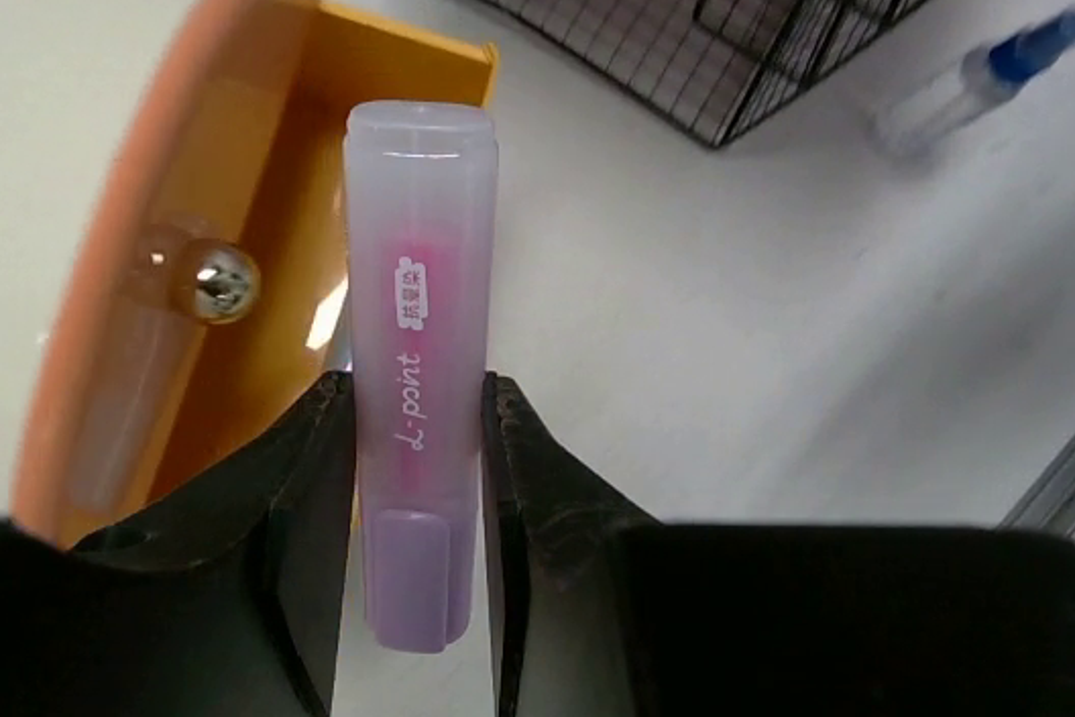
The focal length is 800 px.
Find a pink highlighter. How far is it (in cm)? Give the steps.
Location: (420, 288)
Opposite edges: (355, 376), (483, 376)
Span in pixels = 483 − 355 = 128 px
Physical span ≈ 2.2 cm
Distance from the camera = focal length × physical span / span in pixels = 800 × 2.2 / 128 = 13.8 cm
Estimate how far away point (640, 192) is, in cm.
44.7
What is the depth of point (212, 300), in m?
0.205
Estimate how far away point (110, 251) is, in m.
0.166
